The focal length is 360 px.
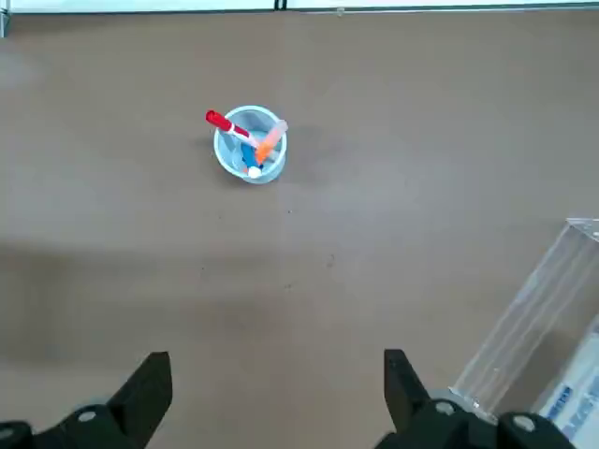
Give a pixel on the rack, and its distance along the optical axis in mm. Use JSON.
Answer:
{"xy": [533, 319], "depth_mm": 537}

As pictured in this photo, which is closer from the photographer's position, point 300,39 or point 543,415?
point 543,415

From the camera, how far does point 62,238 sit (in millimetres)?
552

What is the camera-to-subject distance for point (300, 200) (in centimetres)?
54.5

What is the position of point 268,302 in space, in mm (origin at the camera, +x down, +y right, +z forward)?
(115, -49, 546)

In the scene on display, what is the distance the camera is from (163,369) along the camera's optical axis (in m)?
0.135

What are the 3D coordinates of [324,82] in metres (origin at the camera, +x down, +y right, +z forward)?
(-0.216, 0.035, 0.544)

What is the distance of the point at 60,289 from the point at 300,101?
1.531 feet

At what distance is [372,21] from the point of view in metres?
0.542

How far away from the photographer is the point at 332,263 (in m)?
0.544

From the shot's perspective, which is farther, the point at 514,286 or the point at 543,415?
the point at 514,286

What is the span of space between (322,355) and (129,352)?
294 mm

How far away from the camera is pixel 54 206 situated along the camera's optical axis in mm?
552

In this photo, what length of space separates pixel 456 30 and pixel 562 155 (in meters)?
0.247

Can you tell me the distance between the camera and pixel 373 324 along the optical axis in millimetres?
543

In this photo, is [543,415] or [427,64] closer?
[543,415]

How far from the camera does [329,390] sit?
1.788 ft

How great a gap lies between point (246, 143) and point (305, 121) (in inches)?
4.50
